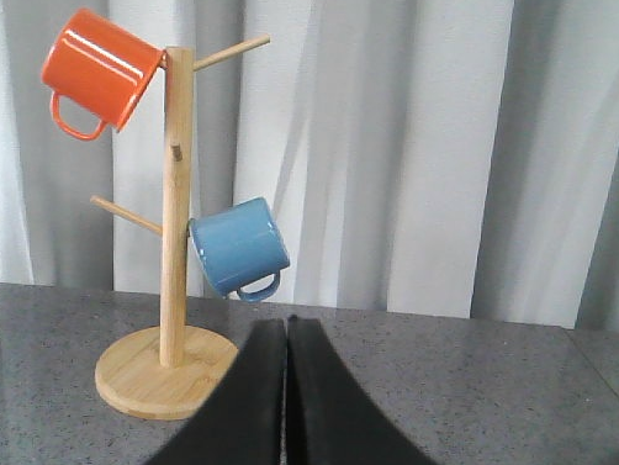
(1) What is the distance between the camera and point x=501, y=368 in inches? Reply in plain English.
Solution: About 24.5 inches.
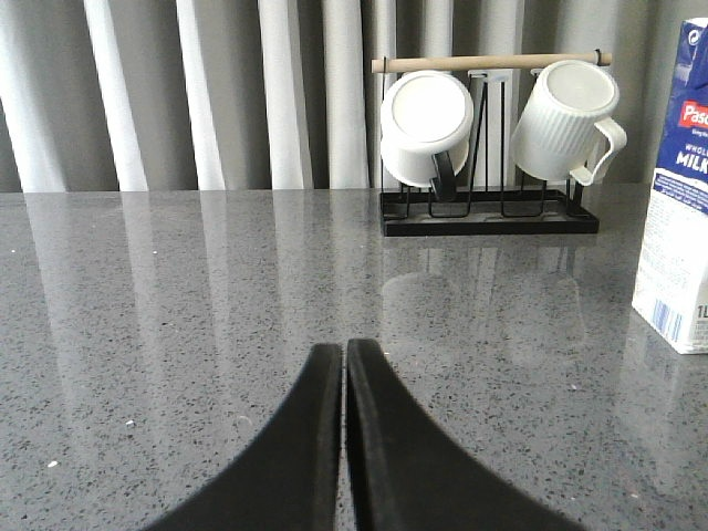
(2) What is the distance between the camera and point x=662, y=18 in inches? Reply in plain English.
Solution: About 27.8 inches.
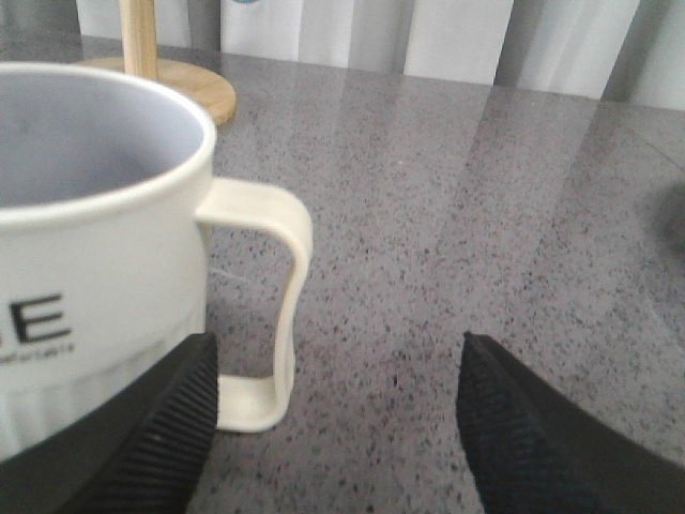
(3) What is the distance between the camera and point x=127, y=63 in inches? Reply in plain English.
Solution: About 14.7 inches.
